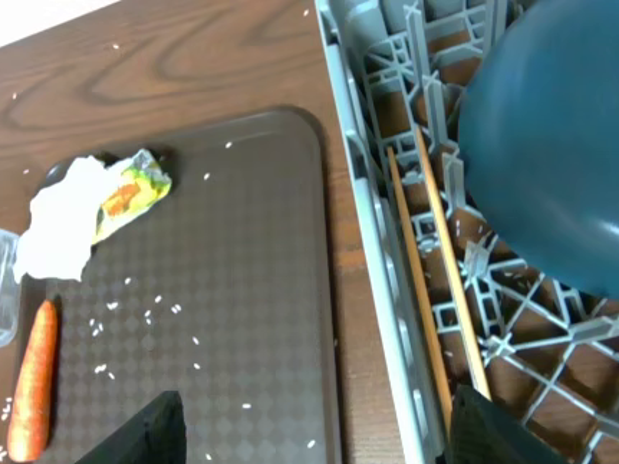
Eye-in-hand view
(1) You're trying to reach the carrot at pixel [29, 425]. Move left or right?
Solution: Left.
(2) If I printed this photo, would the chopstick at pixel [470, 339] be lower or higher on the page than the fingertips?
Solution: Higher.
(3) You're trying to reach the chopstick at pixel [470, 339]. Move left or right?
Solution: Right.
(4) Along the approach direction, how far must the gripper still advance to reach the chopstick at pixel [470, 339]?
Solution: 184 mm.
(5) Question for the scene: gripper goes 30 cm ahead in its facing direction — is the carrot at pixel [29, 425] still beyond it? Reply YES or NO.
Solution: NO.
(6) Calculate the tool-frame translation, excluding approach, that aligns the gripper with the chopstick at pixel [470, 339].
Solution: Right by 99 mm and down by 105 mm.
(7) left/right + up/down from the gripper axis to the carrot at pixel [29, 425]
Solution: Left by 244 mm and down by 221 mm.
